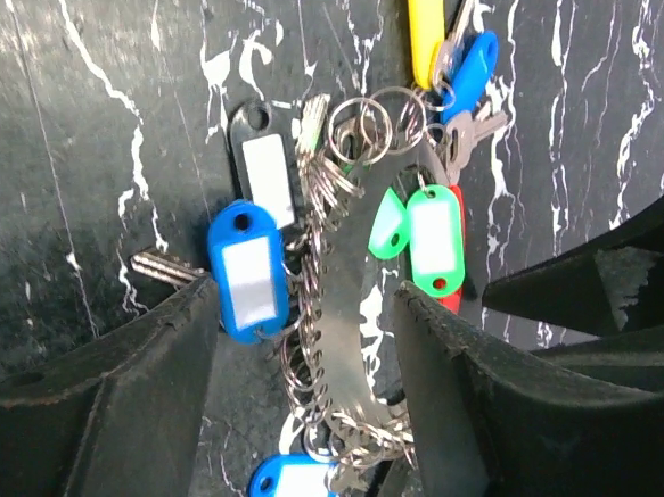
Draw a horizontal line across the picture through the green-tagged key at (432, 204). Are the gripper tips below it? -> Yes.
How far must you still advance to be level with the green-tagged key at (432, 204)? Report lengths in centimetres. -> 5.4
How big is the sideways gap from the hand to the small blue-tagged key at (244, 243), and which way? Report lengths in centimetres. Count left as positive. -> +1.7
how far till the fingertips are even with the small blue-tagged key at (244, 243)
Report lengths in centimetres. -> 0.8
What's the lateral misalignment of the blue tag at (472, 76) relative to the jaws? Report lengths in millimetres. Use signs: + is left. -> -69
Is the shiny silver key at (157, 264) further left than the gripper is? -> Yes.
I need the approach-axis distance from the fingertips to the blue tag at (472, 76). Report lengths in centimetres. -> 9.6
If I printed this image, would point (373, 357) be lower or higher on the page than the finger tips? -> Lower.
